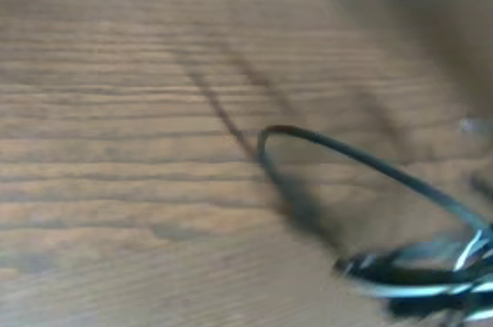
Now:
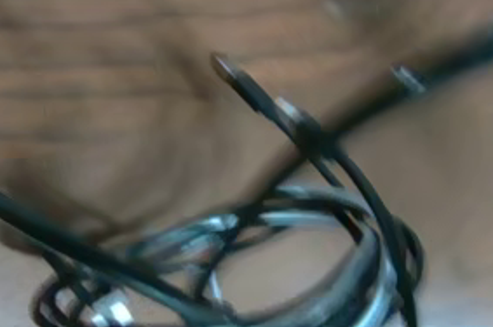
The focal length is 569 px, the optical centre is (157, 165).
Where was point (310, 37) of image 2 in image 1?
[452, 146]
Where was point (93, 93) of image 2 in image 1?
[307, 181]
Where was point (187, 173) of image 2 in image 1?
[367, 244]
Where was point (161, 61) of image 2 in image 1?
[349, 161]
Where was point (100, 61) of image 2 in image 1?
[311, 159]
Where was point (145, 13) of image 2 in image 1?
[339, 127]
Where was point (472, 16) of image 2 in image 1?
out of view
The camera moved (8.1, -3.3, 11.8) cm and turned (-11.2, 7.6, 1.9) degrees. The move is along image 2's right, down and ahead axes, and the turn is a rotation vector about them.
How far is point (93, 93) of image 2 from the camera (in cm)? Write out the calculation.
Same point in image 1: (307, 181)
Lens distortion: small
With the camera's turn undone = (307, 181) rotated by (11.2, -7.6, -1.9) degrees = (229, 66)
Parallax in x = 229 - 93 = 136 px
Pixels from centre = 229 - 157 = 72 px
Depth = (focal length × move right - pixels from centre × move ahead) / parallax = (569 × 8.1 - 72 × 11.8) / 136 = (4608.9 - 849.6) / 136 = 3759.3 / 136 = 27.6 cm
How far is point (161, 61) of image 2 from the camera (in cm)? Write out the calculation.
Same point in image 1: (349, 161)
Lens distortion: small
With the camera's turn undone = (349, 161) rotated by (11.2, -7.6, -1.9) degrees = (269, 45)
Parallax in x = 269 - 161 = 108 px
Pixels from centre = 269 - 157 = 112 px
Depth = (focal length × move right - pixels from centre × move ahead) / parallax = (569 × 8.1 - 112 × 11.8) / 108 = (4608.9 - 1321.6) / 108 = 3287.3 / 108 = 30.4 cm
